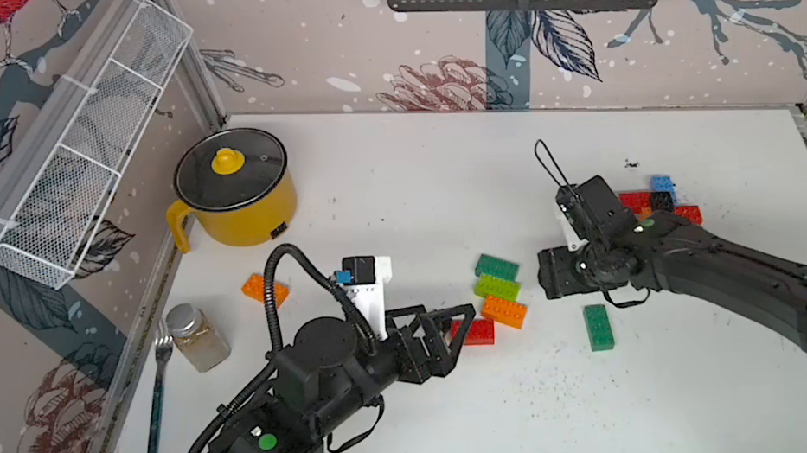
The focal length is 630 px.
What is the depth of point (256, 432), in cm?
57.5
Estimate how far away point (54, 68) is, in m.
0.824
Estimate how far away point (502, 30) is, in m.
1.146
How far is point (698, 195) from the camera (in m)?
1.110
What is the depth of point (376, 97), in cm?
124.9
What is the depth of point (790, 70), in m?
1.198
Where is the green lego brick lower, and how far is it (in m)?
(598, 325), 0.933 m
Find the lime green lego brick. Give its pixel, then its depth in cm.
(497, 288), 96.8 cm
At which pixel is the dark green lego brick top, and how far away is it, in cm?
(485, 264), 100.2 cm
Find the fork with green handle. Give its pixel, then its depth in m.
(163, 347), 0.927 m
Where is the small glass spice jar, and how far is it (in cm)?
(197, 338), 85.2 cm
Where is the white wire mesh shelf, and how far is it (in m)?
(54, 209), 0.814 m
